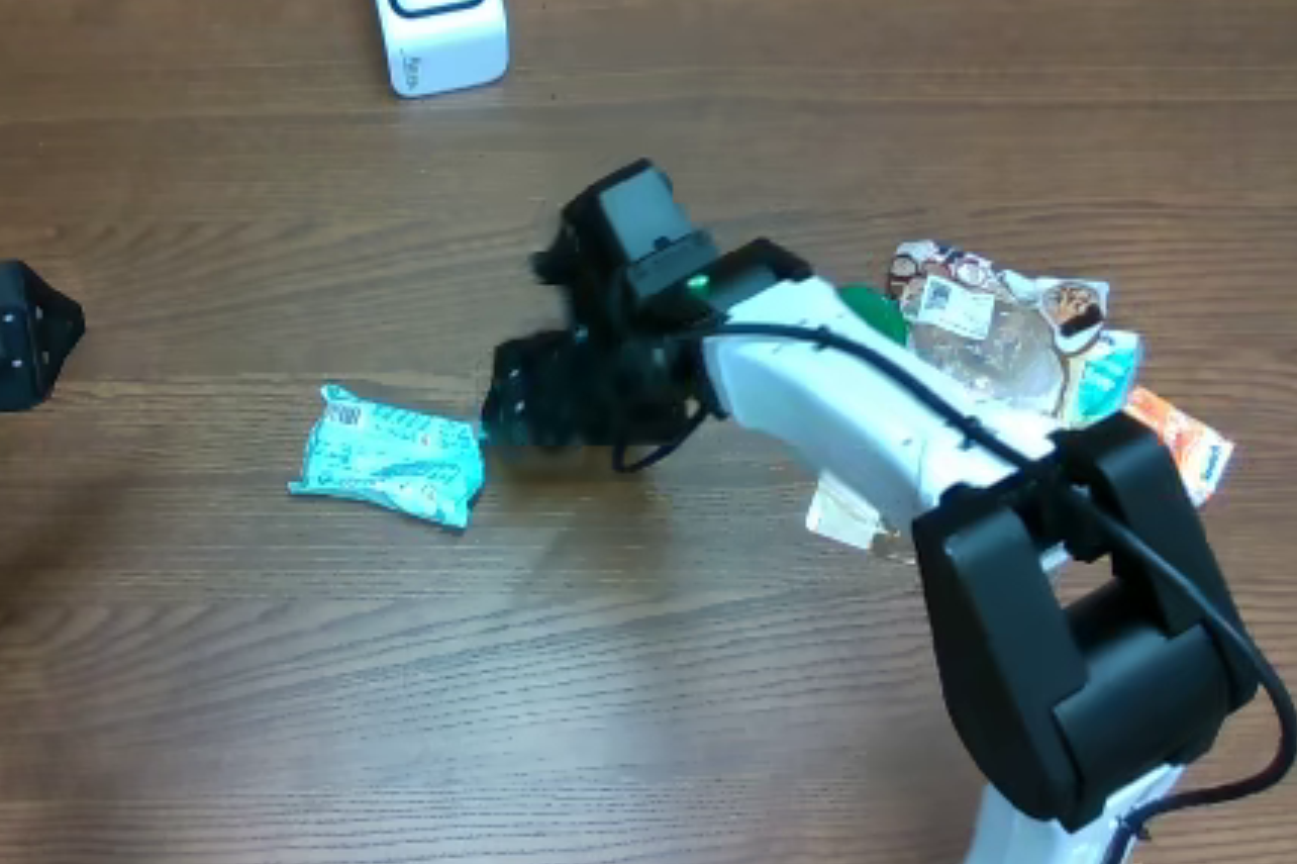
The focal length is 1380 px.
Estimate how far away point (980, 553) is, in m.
0.469
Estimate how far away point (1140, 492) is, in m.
0.480
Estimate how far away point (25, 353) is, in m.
0.630
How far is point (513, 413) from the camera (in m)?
0.820
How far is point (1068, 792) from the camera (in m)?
0.479
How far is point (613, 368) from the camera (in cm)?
77.6
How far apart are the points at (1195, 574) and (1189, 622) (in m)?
0.017
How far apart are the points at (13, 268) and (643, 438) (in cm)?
38.2
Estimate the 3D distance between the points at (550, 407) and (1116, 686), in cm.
38.4
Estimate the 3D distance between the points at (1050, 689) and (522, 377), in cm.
41.0
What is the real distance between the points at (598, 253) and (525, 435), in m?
0.134
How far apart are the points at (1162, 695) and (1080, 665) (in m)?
0.035
